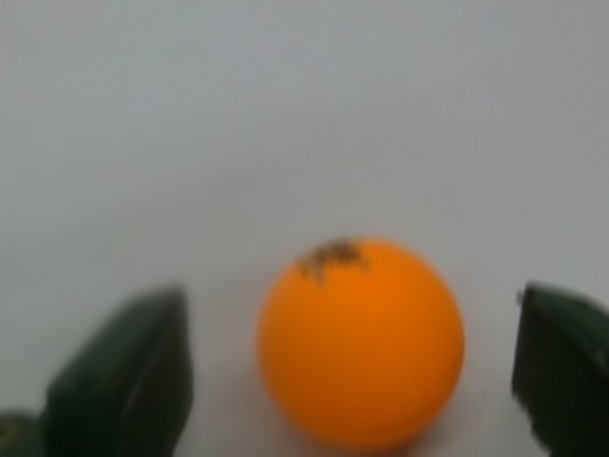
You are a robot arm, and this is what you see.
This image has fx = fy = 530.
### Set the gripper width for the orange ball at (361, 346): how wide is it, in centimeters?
4 centimetres.

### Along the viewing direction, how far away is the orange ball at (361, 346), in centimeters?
9 centimetres.

